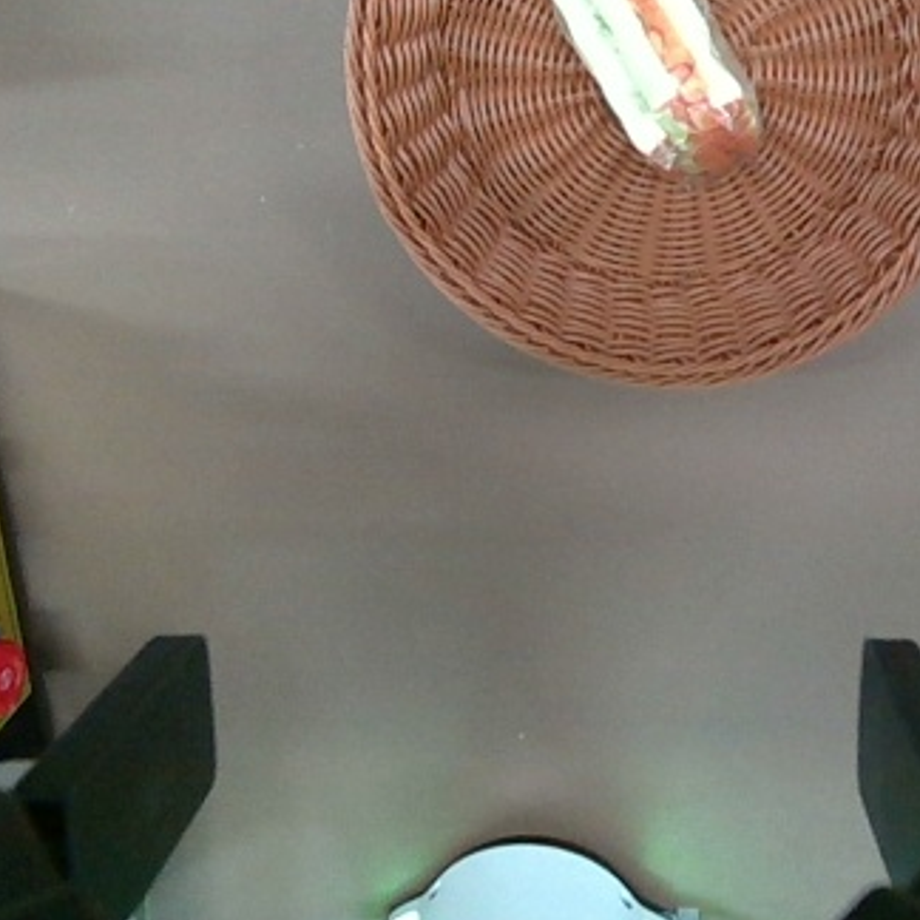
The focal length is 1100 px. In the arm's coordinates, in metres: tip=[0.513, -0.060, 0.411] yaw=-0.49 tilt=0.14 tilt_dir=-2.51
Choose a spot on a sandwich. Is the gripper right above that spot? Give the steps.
Sandwich: at (640, 18)
Going straight down, the gripper lands at: (645, 175)
Offset right in the image ≈ 0.002 m
Offset up in the image ≈ 0.079 m
Image right, in the arm's axes = (cos(yaw), sin(yaw)) = (cos(-0.49), sin(-0.49)) = (0.882, -0.471)
Image up, in the arm's axes = (-sin(yaw), cos(yaw)) = (0.471, 0.882)
Move = offset right * image right + offset up * image up = 0.002 * (0.882, -0.471) + 0.079 * (0.471, 0.882) = (0.039, 0.069) m
Target = tip + move = (0.513, -0.060) + (0.039, 0.069) = (0.552, 0.009) m
Distance to move = sqrt(0.039^2 + 0.069^2) = 0.079 m
Lined up (within 0.02 m)? 0.079 >= 0.02, so no
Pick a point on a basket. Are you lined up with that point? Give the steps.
Basket: at (450, 174)
Going straight down, the gripper lands at: (645, 175)
Offset right in the image ≈ -0.095 m
Offset up in the image ≈ 0.004 m
Image right, in the arm's axes = (cos(yaw), sin(yaw)) = (cos(-0.49), sin(-0.49)) = (0.882, -0.471)
Image up, in the arm's axes = (-sin(yaw), cos(yaw)) = (0.471, 0.882)
Move = offset right * image right + offset up * image up = -0.095 * (0.882, -0.471) + 0.004 * (0.471, 0.882) = (-0.082, 0.048) m
Target = tip + move = (0.513, -0.060) + (-0.082, 0.048) = (0.431, -0.012) m
Distance to move = sqrt((-0.082)^2 + 0.048^2) = 0.095 m
Lined up (within 0.02 m)? 0.095 >= 0.02, so no
